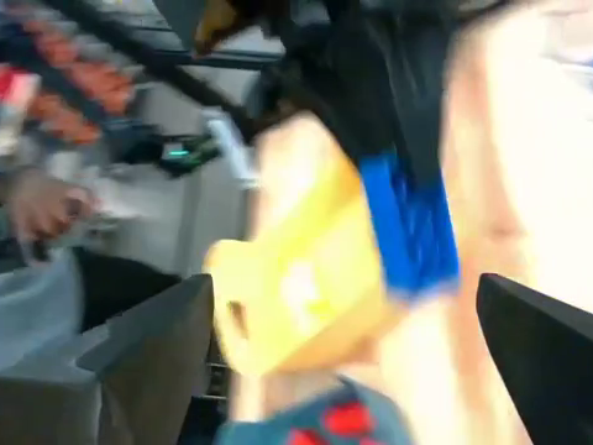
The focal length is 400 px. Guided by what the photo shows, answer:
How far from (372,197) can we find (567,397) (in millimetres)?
120

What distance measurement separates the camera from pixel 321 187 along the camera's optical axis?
0.486m

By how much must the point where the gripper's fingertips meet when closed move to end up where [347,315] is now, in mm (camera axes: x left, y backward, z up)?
(-36, -271, -70)

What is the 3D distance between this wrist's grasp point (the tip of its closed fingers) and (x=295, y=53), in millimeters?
133

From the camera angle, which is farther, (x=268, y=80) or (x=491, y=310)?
(x=268, y=80)

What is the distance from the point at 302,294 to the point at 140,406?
47.1 cm

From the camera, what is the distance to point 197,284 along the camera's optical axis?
0.318 feet

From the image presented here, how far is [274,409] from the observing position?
50.6cm

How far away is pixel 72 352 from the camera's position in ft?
0.212

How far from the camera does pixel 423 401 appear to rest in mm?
386

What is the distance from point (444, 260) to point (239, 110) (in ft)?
1.973

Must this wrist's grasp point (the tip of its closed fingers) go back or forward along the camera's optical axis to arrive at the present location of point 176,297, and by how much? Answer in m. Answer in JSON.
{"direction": "back", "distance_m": 0.020}

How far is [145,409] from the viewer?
0.071 metres

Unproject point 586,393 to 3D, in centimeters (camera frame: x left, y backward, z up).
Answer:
(-5.0, -6.7, -3.0)

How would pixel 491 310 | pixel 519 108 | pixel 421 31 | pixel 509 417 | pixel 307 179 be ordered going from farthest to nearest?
pixel 307 179, pixel 519 108, pixel 509 417, pixel 421 31, pixel 491 310

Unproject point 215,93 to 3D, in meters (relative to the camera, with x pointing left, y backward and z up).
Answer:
(0.137, -0.680, 0.219)

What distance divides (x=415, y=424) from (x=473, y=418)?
0.058 meters

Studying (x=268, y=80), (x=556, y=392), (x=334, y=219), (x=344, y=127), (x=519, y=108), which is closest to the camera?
(x=556, y=392)

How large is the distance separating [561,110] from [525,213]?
4.38 inches

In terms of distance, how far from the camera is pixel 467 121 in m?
0.457

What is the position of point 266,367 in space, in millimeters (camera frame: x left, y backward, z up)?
(31, -415, -151)

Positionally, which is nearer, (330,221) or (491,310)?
(491,310)

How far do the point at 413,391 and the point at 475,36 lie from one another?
42.5 cm

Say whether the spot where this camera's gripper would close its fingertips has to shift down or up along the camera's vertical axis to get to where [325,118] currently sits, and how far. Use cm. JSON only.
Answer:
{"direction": "up", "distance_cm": 6.9}

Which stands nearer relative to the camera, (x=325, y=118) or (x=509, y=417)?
(x=325, y=118)

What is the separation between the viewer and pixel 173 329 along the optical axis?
80mm

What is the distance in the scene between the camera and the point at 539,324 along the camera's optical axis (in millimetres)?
78
